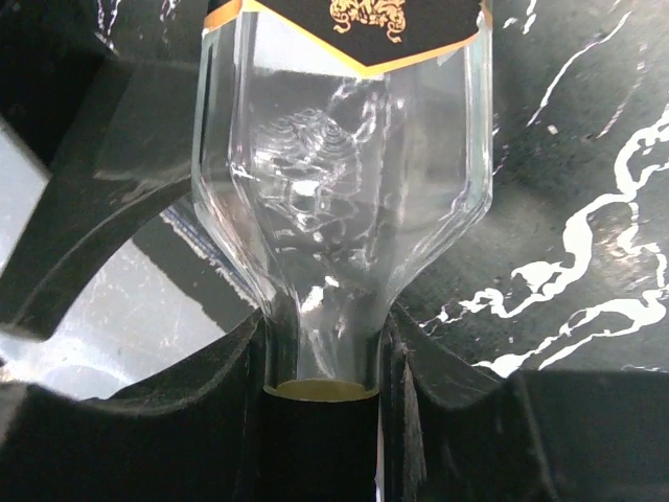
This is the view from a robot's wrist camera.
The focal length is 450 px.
Need depth of the surface at (605, 315) from the camera. No need to be exact.
approximately 22 cm
Which is further off, the surface at (667, 184) or the surface at (225, 153)?
the surface at (667, 184)
From the camera, how far is the surface at (263, 405)? No need to be exact.
approximately 11 cm
the depth at the surface at (239, 151)? No need to be exact.
approximately 11 cm
please estimate depth for the surface at (608, 323)
No need to be exact.
approximately 22 cm
